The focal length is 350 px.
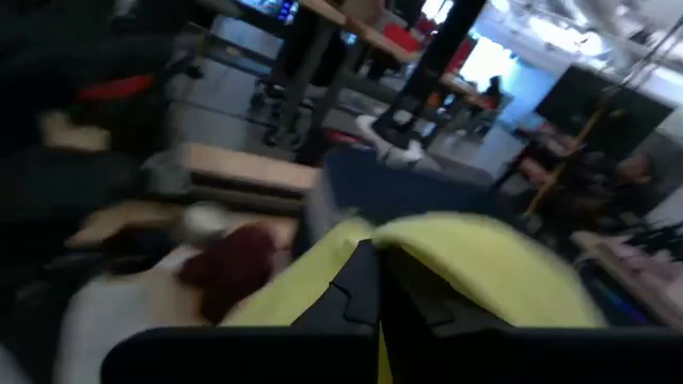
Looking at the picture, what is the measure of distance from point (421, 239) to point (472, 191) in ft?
1.00

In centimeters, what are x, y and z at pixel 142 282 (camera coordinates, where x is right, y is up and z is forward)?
(-23.0, -10.1, 39.4)

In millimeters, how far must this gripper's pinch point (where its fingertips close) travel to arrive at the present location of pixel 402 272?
30

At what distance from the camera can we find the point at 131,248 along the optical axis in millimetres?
263

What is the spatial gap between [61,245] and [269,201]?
402 mm

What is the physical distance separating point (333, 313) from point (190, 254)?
44.9cm

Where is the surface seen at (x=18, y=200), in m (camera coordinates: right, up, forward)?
(-0.180, -0.003, 0.190)

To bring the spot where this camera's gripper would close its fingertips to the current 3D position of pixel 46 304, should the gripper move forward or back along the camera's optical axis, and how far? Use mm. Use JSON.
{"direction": "forward", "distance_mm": 104}

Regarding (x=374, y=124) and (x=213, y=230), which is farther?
(x=374, y=124)

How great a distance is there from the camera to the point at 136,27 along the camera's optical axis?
11.98 inches

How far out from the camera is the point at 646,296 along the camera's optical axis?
1.68 metres

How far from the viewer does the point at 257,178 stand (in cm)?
63.6

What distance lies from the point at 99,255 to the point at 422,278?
0.26 m

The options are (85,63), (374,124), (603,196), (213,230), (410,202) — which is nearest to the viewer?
(85,63)

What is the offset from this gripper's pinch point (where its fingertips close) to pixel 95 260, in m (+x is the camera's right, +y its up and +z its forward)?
(-0.186, -0.029, 0.134)

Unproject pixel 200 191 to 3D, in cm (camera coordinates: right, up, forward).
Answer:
(-22.9, 0.4, 55.2)

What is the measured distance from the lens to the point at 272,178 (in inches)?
25.99

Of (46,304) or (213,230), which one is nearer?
(46,304)

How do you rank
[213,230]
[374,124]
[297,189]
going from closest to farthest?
[213,230] < [297,189] < [374,124]

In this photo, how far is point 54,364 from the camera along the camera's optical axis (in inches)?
8.24

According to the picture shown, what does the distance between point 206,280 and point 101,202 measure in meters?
0.25

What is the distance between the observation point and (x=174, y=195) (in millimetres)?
515

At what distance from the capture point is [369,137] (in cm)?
156.3

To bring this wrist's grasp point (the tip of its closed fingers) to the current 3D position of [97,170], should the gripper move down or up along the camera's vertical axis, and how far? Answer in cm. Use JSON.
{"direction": "up", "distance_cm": 3.3}

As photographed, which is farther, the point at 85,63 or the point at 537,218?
the point at 537,218

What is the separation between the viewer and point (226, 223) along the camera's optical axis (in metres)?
0.49

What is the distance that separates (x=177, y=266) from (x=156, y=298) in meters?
0.05
